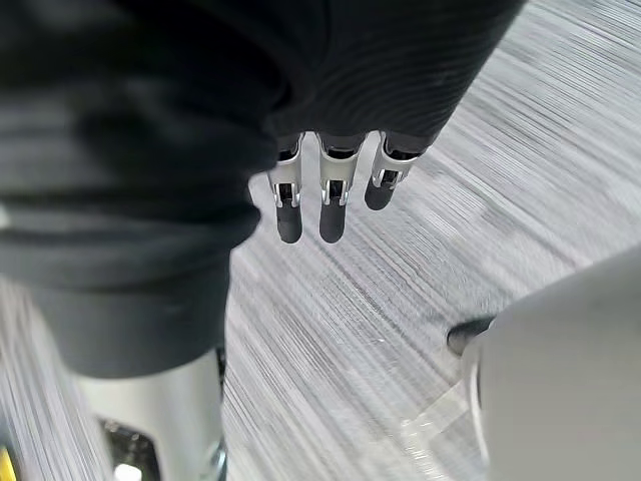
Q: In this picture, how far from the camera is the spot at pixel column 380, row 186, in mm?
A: 165
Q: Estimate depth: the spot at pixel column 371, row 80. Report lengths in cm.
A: 6.5
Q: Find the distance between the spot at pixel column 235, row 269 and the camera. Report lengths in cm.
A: 70.3
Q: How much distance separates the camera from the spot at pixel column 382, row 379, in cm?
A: 52.8
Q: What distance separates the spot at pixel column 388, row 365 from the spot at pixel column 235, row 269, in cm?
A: 39.1
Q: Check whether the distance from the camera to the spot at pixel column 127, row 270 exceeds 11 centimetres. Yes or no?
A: no
